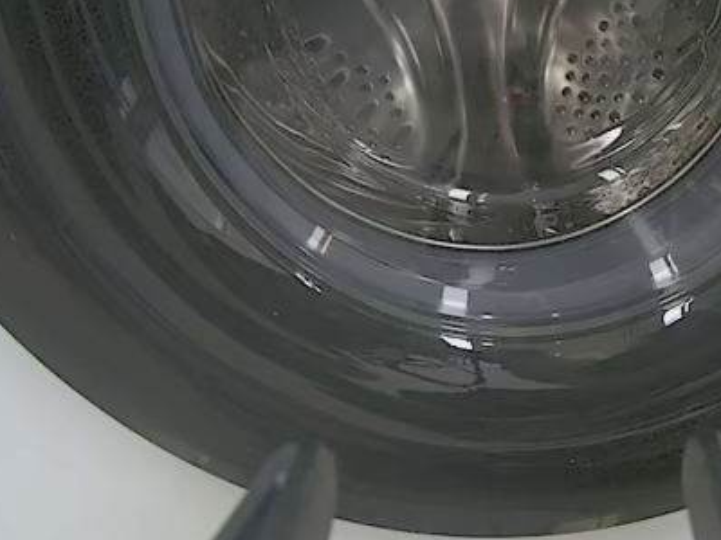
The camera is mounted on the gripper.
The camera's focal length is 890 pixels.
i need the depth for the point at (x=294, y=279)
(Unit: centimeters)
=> 39.2 centimeters
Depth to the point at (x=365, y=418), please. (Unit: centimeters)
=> 39.3 centimeters
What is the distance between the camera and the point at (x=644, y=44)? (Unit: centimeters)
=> 38.0 centimeters
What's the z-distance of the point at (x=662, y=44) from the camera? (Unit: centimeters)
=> 37.8 centimeters
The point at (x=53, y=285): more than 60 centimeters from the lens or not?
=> no
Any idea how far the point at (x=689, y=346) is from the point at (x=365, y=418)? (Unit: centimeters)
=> 14.8 centimeters
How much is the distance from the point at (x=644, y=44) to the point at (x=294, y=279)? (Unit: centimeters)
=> 18.4 centimeters
